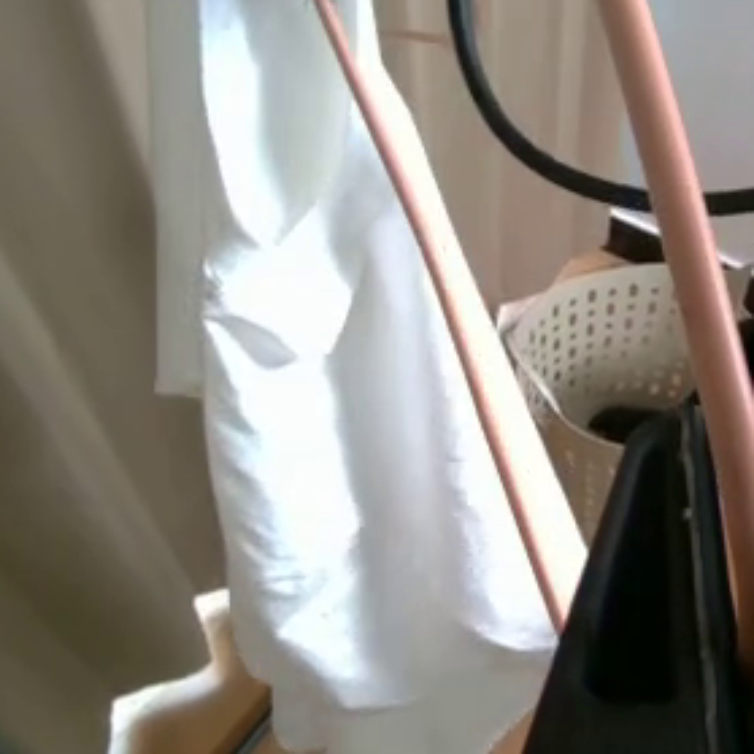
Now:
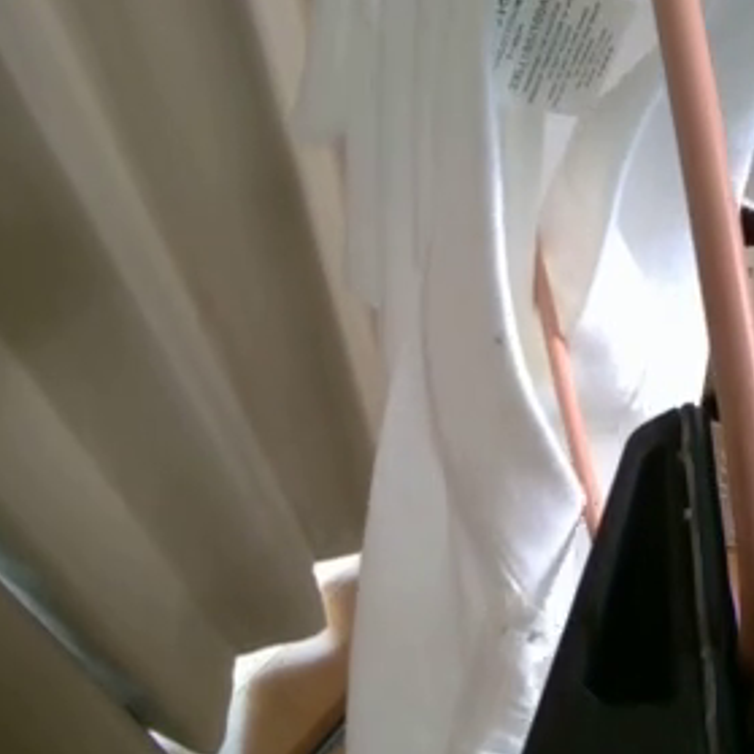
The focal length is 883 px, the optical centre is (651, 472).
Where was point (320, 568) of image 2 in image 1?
[201, 602]
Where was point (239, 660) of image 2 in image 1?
[117, 704]
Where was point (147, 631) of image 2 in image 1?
[12, 680]
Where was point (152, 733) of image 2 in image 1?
out of view
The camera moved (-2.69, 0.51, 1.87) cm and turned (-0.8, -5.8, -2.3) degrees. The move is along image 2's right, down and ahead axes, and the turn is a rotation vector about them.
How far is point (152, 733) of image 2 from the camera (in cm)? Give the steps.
Same point in image 1: out of view, so can't triangulate
Estimated depth: about 104.1 cm
